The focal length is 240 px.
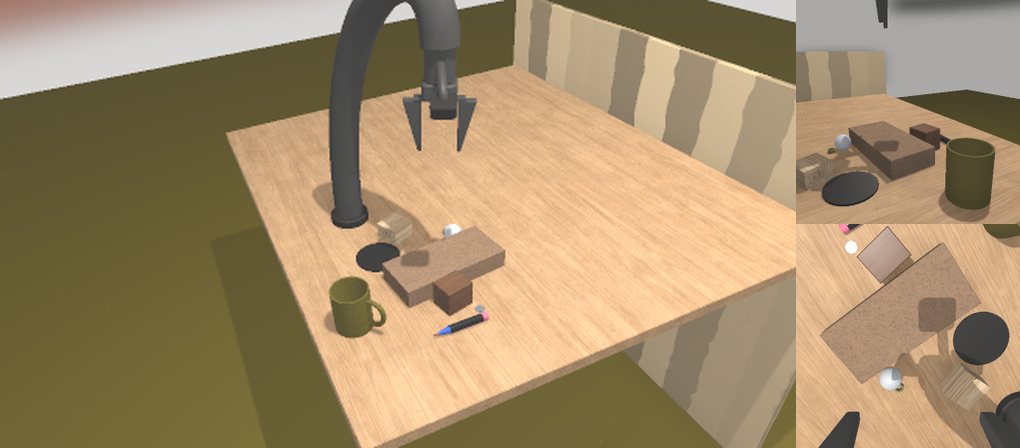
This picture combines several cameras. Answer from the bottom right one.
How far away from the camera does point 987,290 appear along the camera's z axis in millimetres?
402

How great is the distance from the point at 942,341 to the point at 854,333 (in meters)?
0.157

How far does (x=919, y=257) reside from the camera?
379 mm

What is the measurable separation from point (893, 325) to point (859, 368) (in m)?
0.092

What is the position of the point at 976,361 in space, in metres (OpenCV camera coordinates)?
(0.123, 0.046, 0.435)

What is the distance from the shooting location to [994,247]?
38.3 cm

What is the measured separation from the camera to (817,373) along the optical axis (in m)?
0.425

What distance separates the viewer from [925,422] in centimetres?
47.1

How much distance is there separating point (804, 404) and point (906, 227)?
1.202 feet

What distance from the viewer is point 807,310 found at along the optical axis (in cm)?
39.0

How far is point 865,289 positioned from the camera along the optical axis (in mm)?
387

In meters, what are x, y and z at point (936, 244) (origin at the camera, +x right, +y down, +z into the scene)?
(0.044, -0.145, 0.375)

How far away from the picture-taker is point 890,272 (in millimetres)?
328

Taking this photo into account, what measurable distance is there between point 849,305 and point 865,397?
7.01 inches

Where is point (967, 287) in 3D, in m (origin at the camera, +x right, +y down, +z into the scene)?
(0.088, -0.072, 0.356)

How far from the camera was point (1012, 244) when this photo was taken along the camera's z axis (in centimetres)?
38.4
